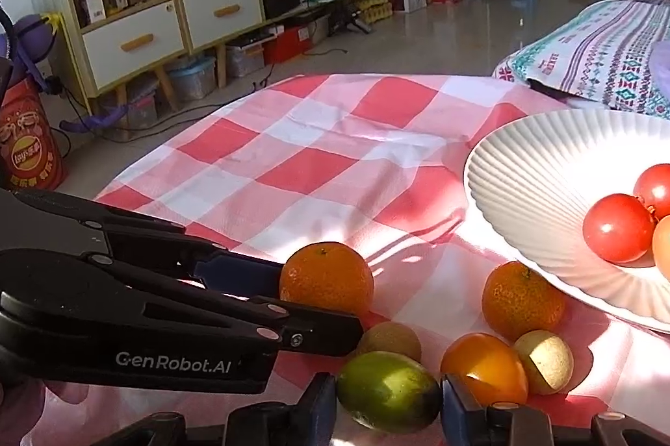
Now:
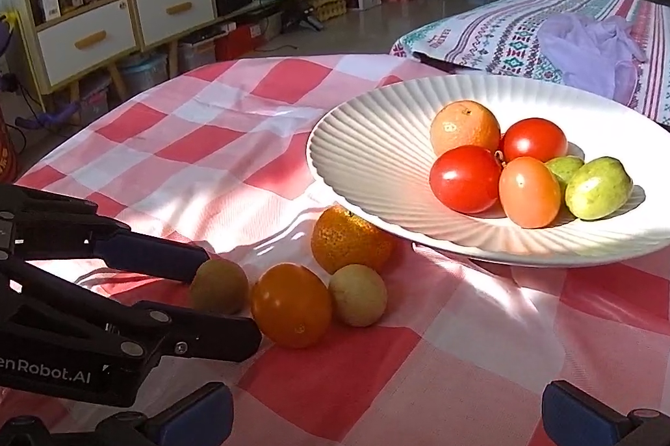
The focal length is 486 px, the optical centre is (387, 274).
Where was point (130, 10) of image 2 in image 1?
[178, 13]
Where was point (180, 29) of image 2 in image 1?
[228, 32]
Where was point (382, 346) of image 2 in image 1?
[577, 415]
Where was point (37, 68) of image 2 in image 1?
[82, 71]
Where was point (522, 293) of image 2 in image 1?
out of view
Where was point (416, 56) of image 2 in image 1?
[527, 83]
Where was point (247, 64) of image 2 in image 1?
[339, 80]
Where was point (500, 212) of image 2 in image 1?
[648, 263]
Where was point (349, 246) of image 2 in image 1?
[531, 310]
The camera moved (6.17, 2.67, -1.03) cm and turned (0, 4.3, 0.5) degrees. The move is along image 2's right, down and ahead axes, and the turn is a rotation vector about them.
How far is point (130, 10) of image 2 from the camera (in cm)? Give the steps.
In image 1: (178, 13)
Lens distortion: too large to triangulate
Depth ≈ 127.0 cm
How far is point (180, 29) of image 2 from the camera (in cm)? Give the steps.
In image 1: (228, 32)
Lens distortion: too large to triangulate
Depth ≈ 148.6 cm
